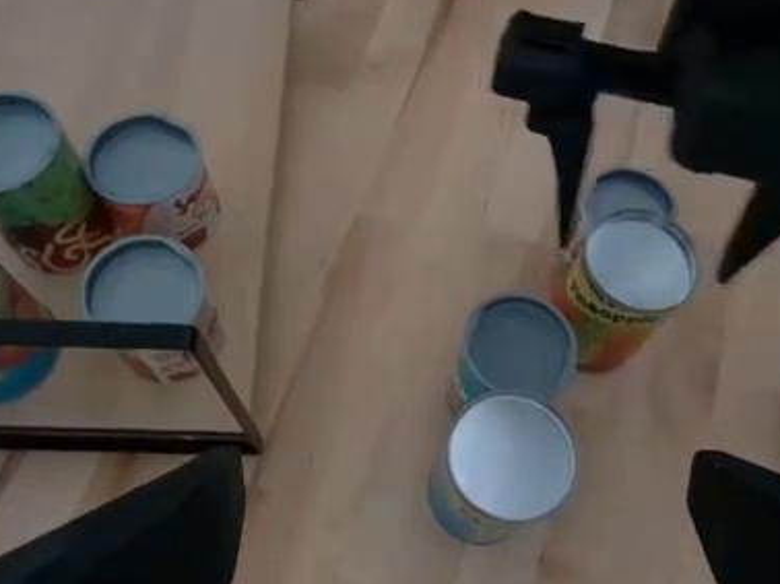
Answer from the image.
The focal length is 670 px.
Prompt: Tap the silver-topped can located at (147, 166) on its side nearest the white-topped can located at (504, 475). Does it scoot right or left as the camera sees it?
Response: left

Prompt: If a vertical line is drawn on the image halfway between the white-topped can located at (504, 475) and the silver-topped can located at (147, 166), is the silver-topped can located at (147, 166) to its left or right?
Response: left

